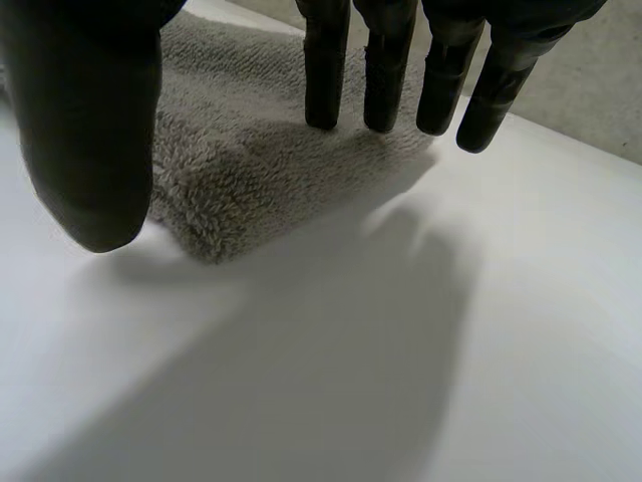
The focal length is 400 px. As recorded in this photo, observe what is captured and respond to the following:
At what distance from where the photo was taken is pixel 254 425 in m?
0.158

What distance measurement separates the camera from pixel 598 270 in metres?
0.290

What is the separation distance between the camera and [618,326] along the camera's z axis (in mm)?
248

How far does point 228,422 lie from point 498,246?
21.7 centimetres

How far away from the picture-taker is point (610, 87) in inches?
21.29

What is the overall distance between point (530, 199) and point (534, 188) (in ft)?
0.073

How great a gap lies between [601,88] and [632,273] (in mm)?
375

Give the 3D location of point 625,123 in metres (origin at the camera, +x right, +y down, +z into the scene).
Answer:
(0.429, -0.160, 0.546)

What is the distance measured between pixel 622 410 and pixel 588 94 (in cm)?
51.3

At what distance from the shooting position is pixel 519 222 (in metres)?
0.312

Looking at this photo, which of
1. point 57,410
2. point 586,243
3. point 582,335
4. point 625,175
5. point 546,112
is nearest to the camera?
point 57,410

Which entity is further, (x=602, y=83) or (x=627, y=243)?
(x=602, y=83)

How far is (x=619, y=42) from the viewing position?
520mm

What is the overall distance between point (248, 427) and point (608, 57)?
64.7 centimetres

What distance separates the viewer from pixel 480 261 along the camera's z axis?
264 mm

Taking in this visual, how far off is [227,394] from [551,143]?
502mm

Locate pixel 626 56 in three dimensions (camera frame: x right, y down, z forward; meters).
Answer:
(0.411, -0.241, 0.521)

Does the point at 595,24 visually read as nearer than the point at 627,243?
No

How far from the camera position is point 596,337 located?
9.31 inches

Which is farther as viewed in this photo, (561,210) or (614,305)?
(561,210)

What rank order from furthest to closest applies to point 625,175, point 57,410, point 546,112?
point 546,112
point 625,175
point 57,410

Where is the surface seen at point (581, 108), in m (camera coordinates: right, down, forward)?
(0.381, -0.186, 0.565)

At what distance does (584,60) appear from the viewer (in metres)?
0.545
